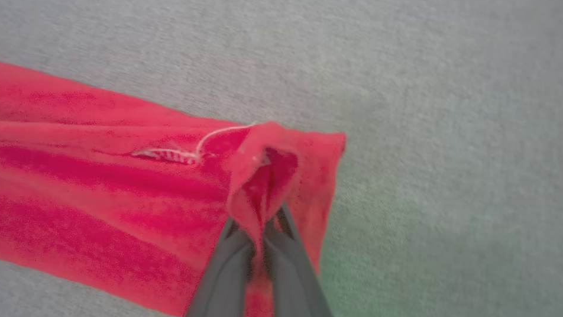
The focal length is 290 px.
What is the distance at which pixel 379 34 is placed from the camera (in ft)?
0.626

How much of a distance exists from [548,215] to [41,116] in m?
0.290

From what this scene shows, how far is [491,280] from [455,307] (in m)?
0.023

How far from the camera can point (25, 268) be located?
0.149 m

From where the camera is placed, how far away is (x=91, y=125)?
0.519ft

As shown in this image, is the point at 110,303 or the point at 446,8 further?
the point at 446,8

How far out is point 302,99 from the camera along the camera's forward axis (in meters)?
0.174

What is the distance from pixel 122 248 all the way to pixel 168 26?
0.466 feet

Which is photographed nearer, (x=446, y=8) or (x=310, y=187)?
(x=310, y=187)

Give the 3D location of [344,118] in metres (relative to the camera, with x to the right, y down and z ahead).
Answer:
(0.036, -0.023, 0.171)

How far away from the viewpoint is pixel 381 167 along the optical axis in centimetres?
16.3

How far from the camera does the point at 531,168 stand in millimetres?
166

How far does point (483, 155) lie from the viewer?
16.7 cm

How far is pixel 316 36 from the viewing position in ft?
0.618

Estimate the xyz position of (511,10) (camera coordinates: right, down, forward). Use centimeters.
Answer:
(15.3, -9.9, 20.4)

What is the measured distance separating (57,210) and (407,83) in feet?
0.709

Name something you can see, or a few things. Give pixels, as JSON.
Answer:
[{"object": "loose pale thread", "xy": [213, 133]}]
